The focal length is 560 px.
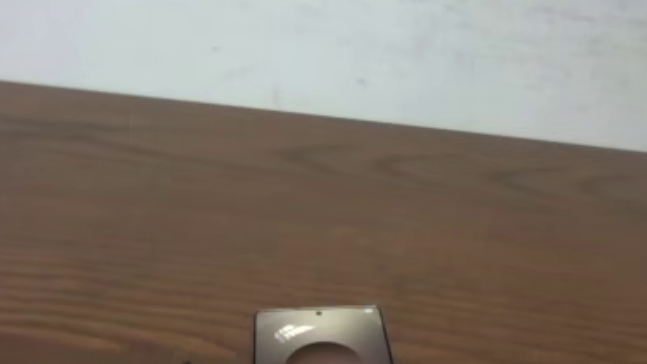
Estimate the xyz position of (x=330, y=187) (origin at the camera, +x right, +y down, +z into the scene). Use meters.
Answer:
(0.008, 0.005, 0.487)

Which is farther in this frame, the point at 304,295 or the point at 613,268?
the point at 613,268

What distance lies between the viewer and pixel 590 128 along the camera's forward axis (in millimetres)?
618

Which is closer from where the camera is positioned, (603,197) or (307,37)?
(603,197)

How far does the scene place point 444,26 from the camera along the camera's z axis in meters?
0.57

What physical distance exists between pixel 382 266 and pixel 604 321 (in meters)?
0.16

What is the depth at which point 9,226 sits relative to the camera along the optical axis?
1.329 feet

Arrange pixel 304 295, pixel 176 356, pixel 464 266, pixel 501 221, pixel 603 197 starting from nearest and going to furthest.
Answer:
1. pixel 176 356
2. pixel 304 295
3. pixel 464 266
4. pixel 501 221
5. pixel 603 197

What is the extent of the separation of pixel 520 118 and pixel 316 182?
0.883ft

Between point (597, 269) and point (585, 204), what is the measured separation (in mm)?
107

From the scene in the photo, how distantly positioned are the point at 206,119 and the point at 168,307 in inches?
10.65

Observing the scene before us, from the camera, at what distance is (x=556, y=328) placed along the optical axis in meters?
0.35

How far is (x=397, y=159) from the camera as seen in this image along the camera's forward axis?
0.54 metres

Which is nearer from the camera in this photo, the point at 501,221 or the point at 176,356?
the point at 176,356

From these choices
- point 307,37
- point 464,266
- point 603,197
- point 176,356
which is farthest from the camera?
point 307,37

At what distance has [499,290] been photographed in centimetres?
38.0

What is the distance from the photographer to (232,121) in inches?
22.84

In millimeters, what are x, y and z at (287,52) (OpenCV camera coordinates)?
(-35, -132, 589)

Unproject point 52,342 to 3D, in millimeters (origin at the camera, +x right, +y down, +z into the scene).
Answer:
(-144, 87, 317)

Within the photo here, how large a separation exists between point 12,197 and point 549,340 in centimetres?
39.0

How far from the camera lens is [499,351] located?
12.99 inches

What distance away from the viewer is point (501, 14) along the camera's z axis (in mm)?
561

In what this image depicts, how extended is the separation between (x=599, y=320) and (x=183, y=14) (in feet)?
1.53
